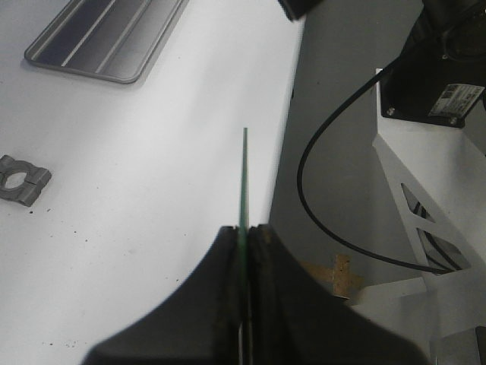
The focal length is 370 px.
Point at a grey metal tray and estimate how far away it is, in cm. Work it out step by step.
Pixel: (105, 39)
Edges: (34, 41), (165, 41)
Size in pixels = 165 - 34 = 131 px
Physical size ≈ 16.1 cm
Depth = focal length × physical size / size in pixels = 370 × 16.1 / 131 = 45.5 cm
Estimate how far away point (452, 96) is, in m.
0.403
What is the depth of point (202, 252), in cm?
33.2
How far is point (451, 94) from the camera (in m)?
0.400
